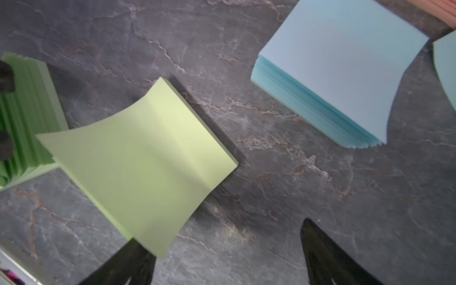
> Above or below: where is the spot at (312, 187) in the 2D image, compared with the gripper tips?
Above.
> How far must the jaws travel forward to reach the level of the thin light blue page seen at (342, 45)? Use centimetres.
5.5 cm.
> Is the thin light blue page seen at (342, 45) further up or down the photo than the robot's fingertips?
Up.
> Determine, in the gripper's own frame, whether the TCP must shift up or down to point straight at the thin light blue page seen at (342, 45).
Up.
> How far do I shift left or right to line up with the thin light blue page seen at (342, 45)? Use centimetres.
Right by 7.2 cm.
